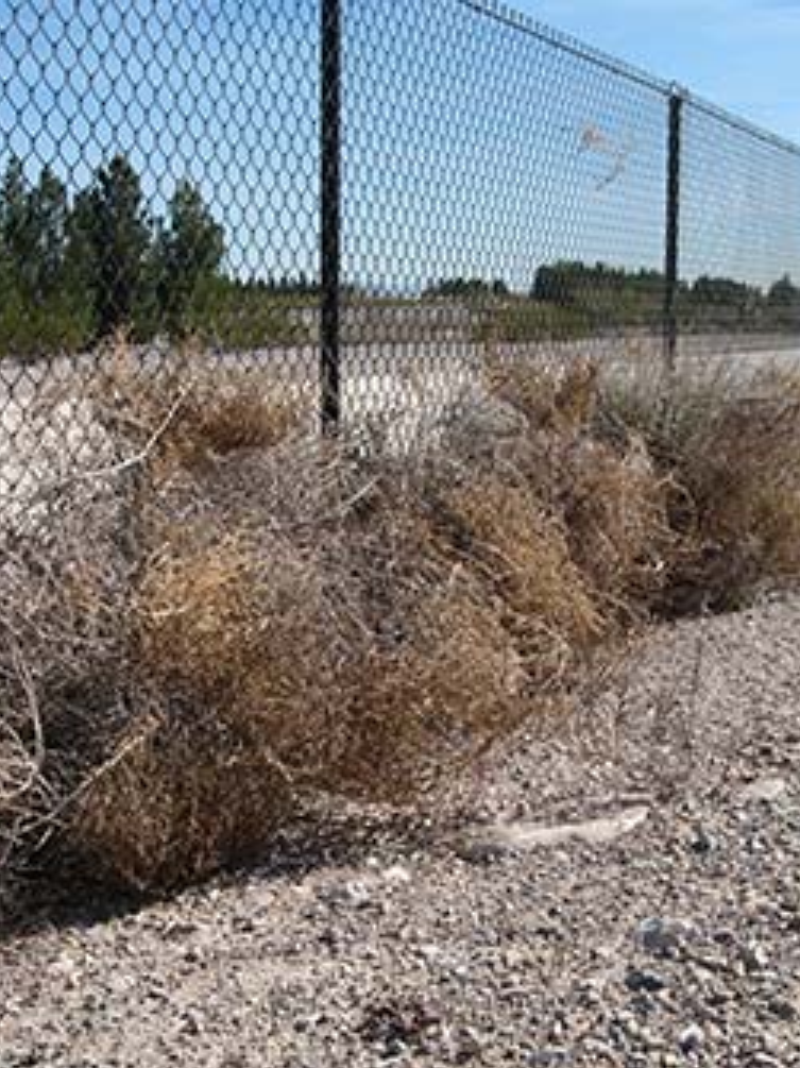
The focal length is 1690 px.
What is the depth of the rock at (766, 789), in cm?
438.7
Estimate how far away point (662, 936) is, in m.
3.377
